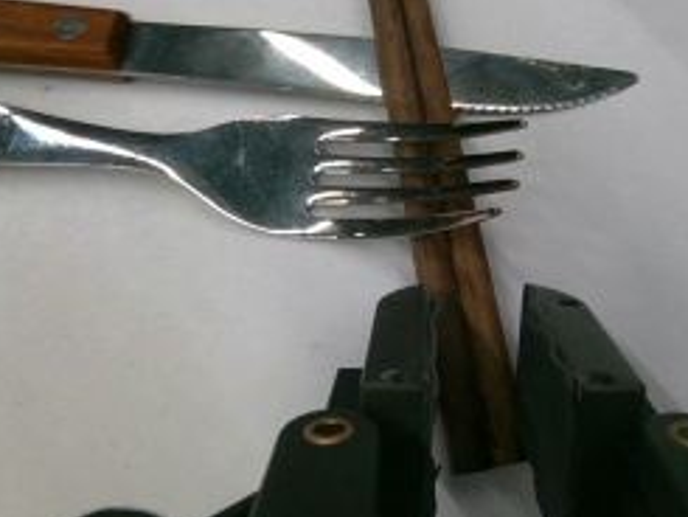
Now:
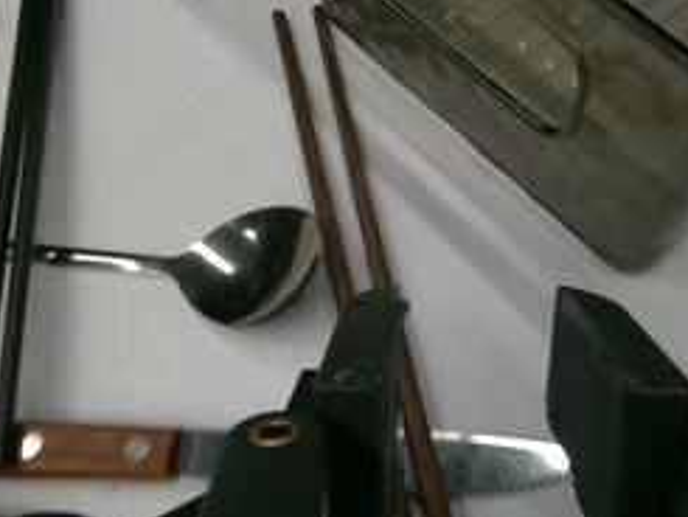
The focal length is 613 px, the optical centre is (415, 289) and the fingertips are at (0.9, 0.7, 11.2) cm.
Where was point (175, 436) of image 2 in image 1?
[117, 19]
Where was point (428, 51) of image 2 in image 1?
out of view
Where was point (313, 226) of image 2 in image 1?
out of view
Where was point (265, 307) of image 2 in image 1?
out of view
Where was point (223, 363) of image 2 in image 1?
out of view
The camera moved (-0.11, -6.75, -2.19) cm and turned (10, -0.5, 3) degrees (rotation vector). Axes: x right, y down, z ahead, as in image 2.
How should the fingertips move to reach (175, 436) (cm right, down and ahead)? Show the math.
Same point in image 1: (117, 19)
Lens distortion: small
Without the rotation = (117, 19) rotated by (-10, 0.5, -3) degrees = (130, 154)
Parallax in y = 154 - 436 = -282 px
Pixels from centre = 154 - 289 = -135 px
Depth = (focal length * move down - pixels from centre * move ahead) / parallax = (613 * (-6.75) - (-135) * (-2.19)) / (-282) = (-4137.75 - 295.65) / (-282) = -4433.4 / (-282) = 15.7 cm
Right of the camera = (x - centre x) * depth / focal length = (175 - 415) * 15.7 / 613 = -6.1 cm
Down from the camera = (y - centre y) * depth / focal length = (436 - 289) * 15.7 / 613 = 3.8 cm
From the fingertips = (right, down, depth) - fingertips = (-6.1, 3.8, 15.7) - (0.9, 0.7, 11.2) = (-7.0, 3.1, 4.5) cm
Between the fingers? no
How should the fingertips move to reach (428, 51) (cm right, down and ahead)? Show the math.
Same point in image 1: out of view, so can't triangulate
Depth ≈ 18.2 cm
Right of the camera = (x - centre x) * depth / focal length = (428 - 415) * 18.2 / 613 = 0.4 cm
Down from the camera = (y - centre y) * depth / focal length = (51 - 289) * 18.2 / 613 = -7.1 cm
From the fingertips = (right, down, depth) - fingertips = (0.4, -7.1, 18.2) - (0.9, 0.7, 11.2) = (-0.5, -7.8, 7.0) cm
Between the fingers? no
